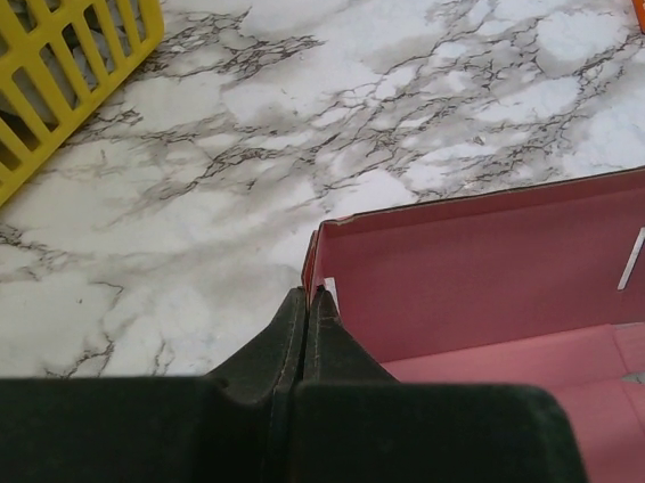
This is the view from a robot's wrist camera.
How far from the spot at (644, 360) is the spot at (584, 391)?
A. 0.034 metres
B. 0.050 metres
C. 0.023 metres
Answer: A.
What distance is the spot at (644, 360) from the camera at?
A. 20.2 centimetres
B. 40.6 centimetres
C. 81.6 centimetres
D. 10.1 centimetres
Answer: A.
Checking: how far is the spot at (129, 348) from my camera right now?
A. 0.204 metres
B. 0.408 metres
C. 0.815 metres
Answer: A.
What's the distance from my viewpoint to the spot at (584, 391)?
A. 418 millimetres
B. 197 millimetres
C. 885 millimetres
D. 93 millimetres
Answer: B.
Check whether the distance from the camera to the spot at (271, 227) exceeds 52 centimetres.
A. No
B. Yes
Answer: A.
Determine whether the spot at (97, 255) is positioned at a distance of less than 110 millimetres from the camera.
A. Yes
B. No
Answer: B.
